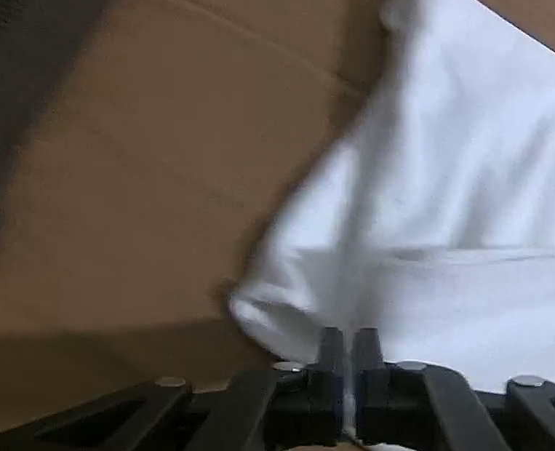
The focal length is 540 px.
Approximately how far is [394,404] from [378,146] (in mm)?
162

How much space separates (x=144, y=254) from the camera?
20.8cm

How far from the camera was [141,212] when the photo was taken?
215 mm

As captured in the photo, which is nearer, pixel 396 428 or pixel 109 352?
pixel 396 428

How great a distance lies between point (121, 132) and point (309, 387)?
16.1cm

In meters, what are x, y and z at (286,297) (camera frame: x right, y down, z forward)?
(0.003, 0.027, 0.203)

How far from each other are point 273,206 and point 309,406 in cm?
14.0

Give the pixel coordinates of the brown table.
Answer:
(205,115)

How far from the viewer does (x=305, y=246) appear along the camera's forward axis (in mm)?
218

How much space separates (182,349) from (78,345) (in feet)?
0.13

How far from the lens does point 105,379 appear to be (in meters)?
0.18

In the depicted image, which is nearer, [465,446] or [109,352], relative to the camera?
[465,446]

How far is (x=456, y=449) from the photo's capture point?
0.233 ft

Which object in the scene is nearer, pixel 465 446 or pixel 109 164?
pixel 465 446

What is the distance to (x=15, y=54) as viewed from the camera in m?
0.20

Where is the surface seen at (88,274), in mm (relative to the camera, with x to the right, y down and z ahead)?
(-73, 18, 199)

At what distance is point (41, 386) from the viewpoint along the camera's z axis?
17.6cm

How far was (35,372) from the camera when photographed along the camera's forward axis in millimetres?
177
